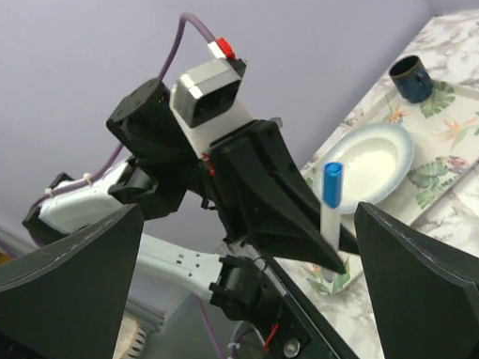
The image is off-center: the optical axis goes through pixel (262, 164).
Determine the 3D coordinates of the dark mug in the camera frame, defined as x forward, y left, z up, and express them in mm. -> [703, -280, 170]
